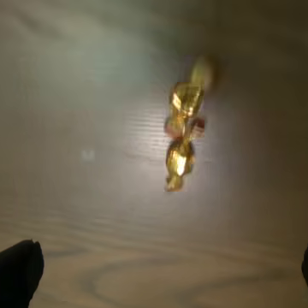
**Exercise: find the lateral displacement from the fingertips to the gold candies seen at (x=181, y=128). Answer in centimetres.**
Right: 0.2 centimetres.

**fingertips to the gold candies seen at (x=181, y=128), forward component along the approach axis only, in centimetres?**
13.0 centimetres.

